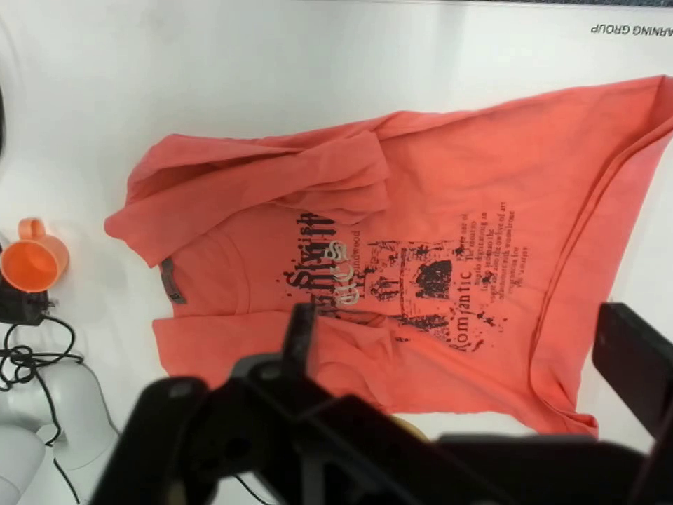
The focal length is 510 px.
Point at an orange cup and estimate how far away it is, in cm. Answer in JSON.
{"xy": [36, 257], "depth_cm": 54.9}
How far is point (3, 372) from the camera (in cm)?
63.1
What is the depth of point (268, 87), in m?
0.47
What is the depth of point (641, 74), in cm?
43.1
